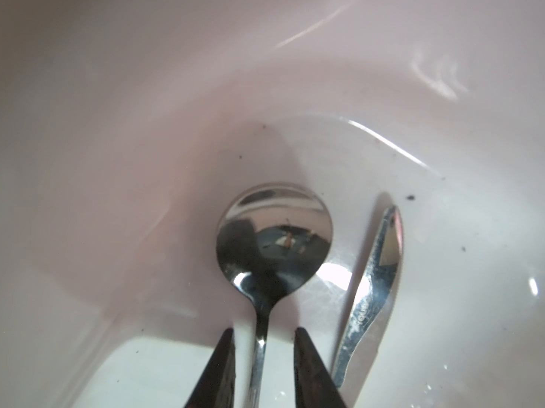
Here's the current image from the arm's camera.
Query: Would pushing the slim silver serrated knife near (x=379, y=270) away from the shiny silver round-bowled spoon near (x=273, y=240) send it rightward in this image?
Result: yes
Query: Spin the picture half a turn in its own plane. Which side of the shiny silver round-bowled spoon near (x=273, y=240) is the slim silver serrated knife near (x=379, y=270) on then, right or left?
Result: left
